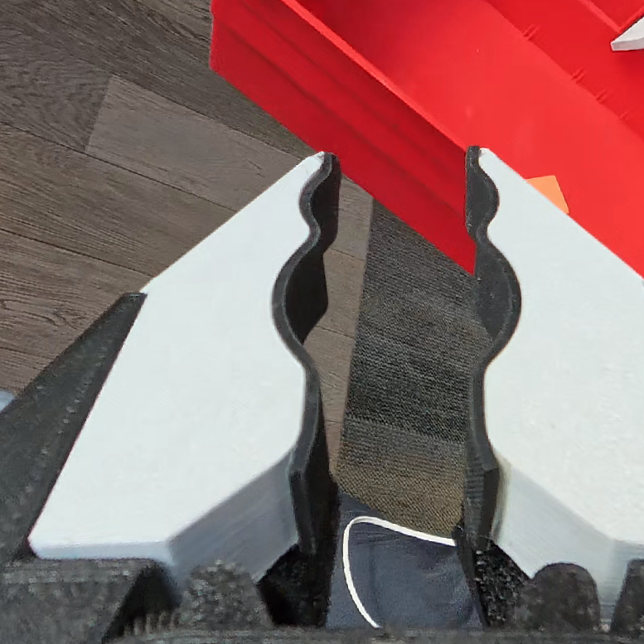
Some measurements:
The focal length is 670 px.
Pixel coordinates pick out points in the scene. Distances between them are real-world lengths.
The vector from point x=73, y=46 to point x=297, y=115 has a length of 38.3 inches.
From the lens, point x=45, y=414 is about 3.3 inches away.
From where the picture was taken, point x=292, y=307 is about 3.9 inches away.
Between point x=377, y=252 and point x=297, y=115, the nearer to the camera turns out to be point x=297, y=115.
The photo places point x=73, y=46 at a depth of 45.0 inches.
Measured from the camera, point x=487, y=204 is 4.5 inches away.
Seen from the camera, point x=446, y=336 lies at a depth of 58.6 inches.
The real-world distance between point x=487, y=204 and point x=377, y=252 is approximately 52.1 inches.
